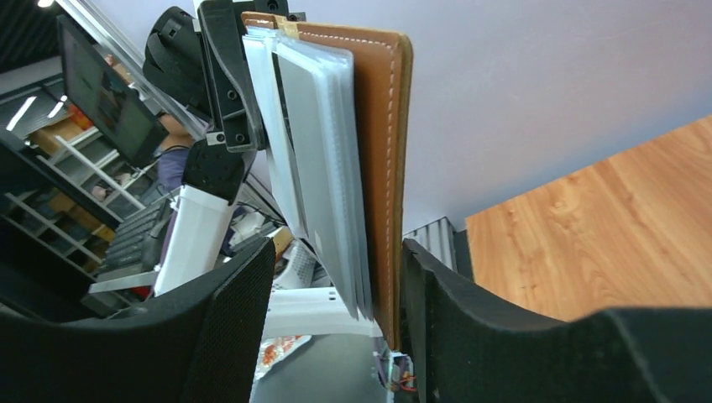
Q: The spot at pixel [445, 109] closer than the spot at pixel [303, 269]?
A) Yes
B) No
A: A
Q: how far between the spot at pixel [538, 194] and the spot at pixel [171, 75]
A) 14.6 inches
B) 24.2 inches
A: B
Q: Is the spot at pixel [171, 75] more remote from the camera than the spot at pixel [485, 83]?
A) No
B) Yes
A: A
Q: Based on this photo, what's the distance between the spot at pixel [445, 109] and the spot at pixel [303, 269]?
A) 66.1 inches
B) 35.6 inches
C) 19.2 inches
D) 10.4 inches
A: C
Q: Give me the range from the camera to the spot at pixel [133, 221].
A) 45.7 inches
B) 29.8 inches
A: B
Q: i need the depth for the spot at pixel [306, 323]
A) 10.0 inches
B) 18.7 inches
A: B
